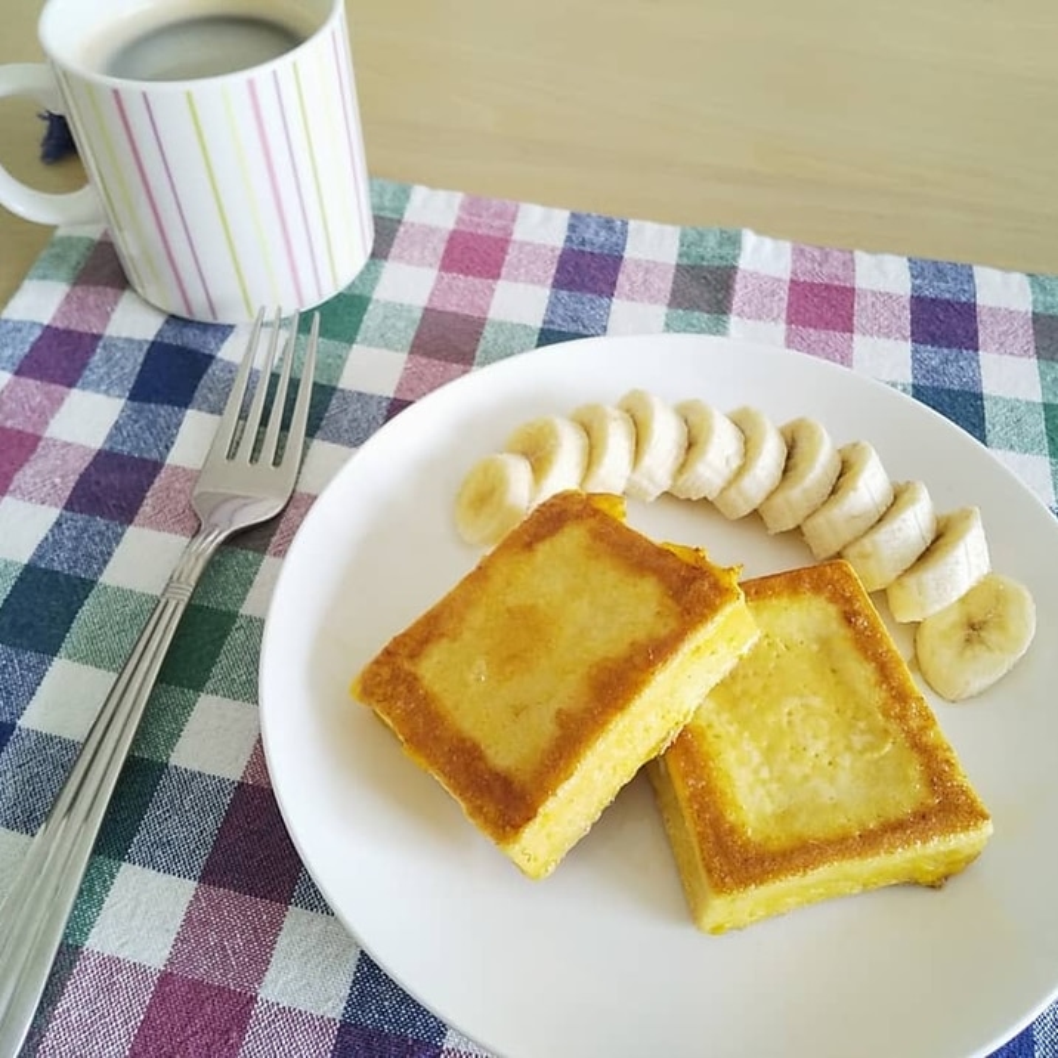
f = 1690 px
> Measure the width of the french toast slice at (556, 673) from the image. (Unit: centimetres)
About 8.4 centimetres.
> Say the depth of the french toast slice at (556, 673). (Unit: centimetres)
About 40.7 centimetres.
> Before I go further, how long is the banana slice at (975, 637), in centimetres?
About 3.5 centimetres.
